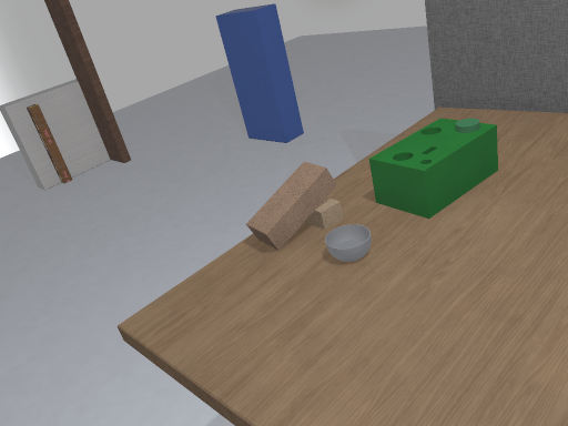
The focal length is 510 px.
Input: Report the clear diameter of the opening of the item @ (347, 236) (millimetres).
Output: 62 mm
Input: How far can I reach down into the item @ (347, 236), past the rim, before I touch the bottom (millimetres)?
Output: 23 mm
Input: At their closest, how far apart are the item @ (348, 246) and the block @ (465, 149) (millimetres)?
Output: 97 mm
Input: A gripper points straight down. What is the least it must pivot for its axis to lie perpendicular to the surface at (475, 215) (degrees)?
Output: 0°
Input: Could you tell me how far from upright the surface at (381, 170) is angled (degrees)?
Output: 0°
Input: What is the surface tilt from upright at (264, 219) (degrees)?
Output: 69°
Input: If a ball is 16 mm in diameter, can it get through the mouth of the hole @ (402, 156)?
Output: yes
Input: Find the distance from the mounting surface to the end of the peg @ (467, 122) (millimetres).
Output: 10 mm
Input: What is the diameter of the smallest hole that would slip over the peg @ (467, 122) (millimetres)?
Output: 37 mm
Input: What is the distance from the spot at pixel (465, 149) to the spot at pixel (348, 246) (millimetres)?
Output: 235 mm
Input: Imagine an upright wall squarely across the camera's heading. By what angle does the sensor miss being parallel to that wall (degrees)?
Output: 27°
